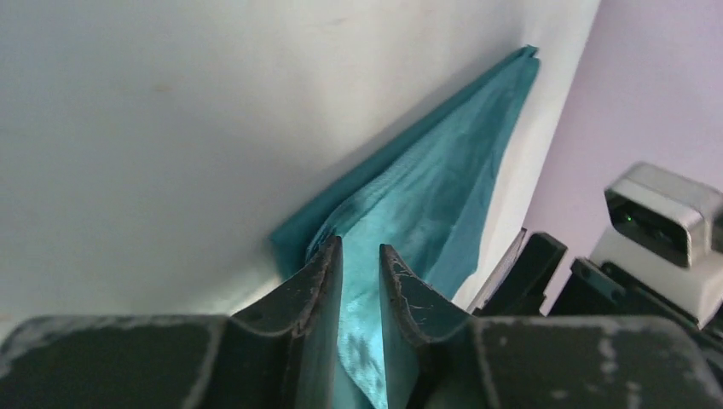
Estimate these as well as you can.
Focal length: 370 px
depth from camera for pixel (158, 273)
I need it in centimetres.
It's 9.4 cm away.
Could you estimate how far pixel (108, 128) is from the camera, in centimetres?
I'd say 7.3 cm.
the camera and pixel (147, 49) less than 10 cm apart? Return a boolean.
true
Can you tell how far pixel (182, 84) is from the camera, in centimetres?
Around 8.1 cm.
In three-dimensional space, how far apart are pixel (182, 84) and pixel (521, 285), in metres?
roughly 0.211 m
